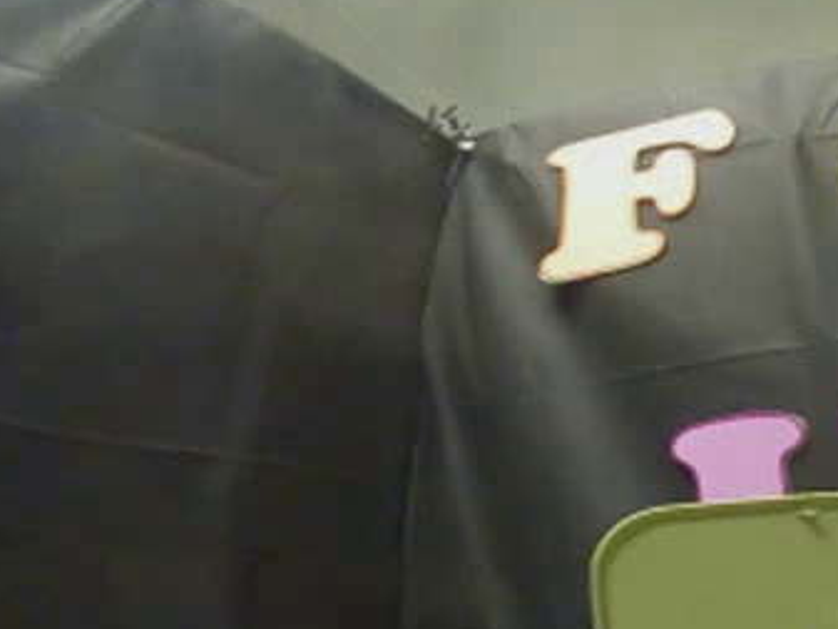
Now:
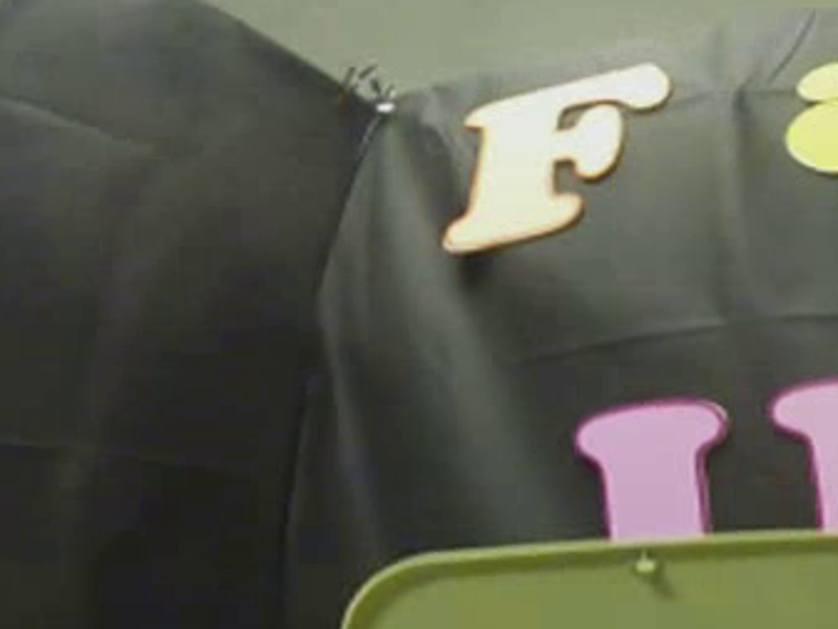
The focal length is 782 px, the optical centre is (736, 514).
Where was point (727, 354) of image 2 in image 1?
[802, 372]
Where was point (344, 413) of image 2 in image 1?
[452, 427]
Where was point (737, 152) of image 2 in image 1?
[799, 192]
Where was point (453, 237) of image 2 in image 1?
[548, 268]
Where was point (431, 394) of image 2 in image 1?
[535, 409]
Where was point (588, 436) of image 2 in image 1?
[683, 445]
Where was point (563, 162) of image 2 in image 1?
[644, 201]
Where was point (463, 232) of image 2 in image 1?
[557, 264]
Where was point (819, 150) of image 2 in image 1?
out of view
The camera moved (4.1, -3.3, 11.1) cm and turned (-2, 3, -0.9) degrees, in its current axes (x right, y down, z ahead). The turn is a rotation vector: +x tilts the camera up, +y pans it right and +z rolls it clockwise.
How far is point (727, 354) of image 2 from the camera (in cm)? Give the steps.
Match in image 1: (802, 372)
Lens distortion: too large to triangulate
Estimated depth ≈ 72.5 cm
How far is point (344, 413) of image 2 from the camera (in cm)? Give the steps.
Match in image 1: (452, 427)
Lens distortion: too large to triangulate
Estimated depth ≈ 81.9 cm
